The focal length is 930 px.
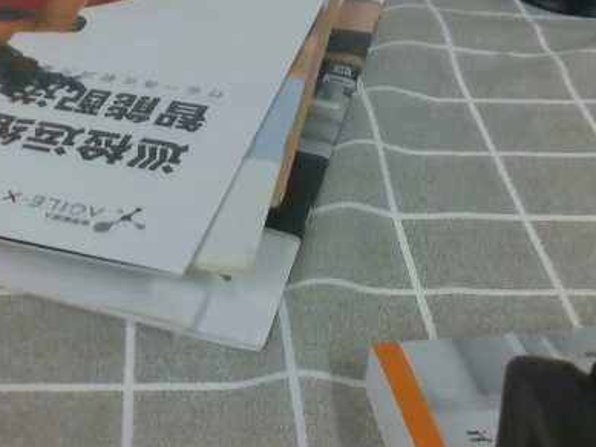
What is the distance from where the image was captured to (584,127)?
0.398 meters

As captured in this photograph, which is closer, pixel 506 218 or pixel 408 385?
pixel 408 385

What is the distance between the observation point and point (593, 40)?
1.498ft

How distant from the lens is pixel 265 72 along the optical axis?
37.0 cm

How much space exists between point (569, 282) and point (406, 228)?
0.056 metres

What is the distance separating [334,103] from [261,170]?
0.080 metres

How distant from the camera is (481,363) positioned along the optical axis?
26.5cm

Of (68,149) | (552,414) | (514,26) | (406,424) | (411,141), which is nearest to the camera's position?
(552,414)

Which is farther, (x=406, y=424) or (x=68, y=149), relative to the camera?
(x=68, y=149)

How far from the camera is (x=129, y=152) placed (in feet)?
1.059

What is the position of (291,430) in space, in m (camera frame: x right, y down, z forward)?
(-0.002, 0.058, 0.260)

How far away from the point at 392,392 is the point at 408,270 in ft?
0.233

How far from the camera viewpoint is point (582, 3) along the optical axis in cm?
47.0

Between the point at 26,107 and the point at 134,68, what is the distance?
0.048m

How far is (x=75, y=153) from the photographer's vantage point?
322 mm

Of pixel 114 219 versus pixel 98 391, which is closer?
pixel 98 391

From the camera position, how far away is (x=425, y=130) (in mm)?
383

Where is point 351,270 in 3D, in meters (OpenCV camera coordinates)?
(0.018, 0.016, 0.314)

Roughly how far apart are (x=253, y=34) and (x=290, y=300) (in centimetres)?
14.3

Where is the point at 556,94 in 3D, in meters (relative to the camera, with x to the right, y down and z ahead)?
(0.112, -0.056, 0.416)

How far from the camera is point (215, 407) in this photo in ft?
0.865

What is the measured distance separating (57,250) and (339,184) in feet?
0.374

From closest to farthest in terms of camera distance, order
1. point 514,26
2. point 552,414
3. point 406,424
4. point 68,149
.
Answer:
1. point 552,414
2. point 406,424
3. point 68,149
4. point 514,26
